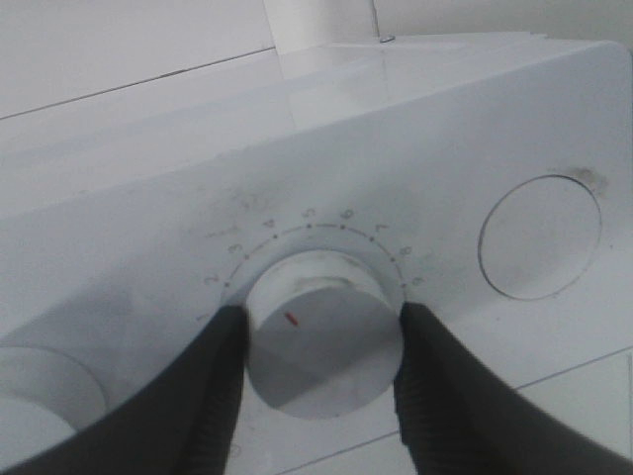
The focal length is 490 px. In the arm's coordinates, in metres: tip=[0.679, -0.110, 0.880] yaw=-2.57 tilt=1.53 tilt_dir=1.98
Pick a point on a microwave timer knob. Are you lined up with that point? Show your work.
Microwave timer knob: pixel (316, 361)
Where the gripper would land if lowered vertically: (317, 346)
Gap right in the image ~ -0.002 m
Gap up in the image ~ 0.011 m, after correcting for the viewing angle (in raw pixels, the point is below the landing spot)
Image right, in the arm's axes = (cos(yaw), sin(yaw)) = (cos(-2.57), sin(-2.57)) = (-0.841, -0.541)
Image up, in the arm's axes = (-sin(yaw), cos(yaw)) = (0.541, -0.841)
Move = gap right * image right + gap up * image up = -0.002 * (-0.841, -0.541) + 0.011 * (0.541, -0.841) = (0.008, -0.008) m
New position = tip + move = (0.679, -0.110) + (0.008, -0.008) = (0.687, -0.118) m
Length of the move = sqrt(0.008**2 + (-0.008)**2) = 0.011 m
Lined up (within 0.02 m)? 0.011 < 0.02, so yes
